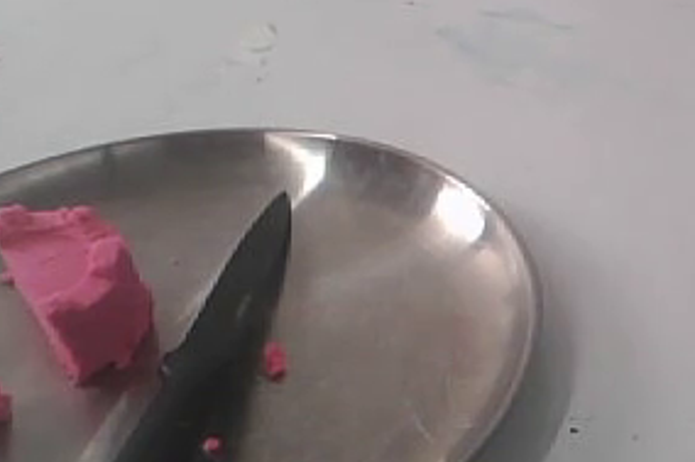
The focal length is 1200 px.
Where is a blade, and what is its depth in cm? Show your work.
Position in the image: (236, 309)
Edges: (219, 278), (273, 312)
Size in pixels = √((273 − 219)² + (312 − 278)²) = 64 px
Real size ≈ 2.2 cm
Depth = focal length × real size / size in pixels = 1200 × 2.2 / 64 = 41.2 cm
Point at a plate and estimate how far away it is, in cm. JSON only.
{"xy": [405, 326], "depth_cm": 41.7}
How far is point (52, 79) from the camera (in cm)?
61.5
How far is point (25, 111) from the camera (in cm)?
58.8
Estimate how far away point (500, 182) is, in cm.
50.8
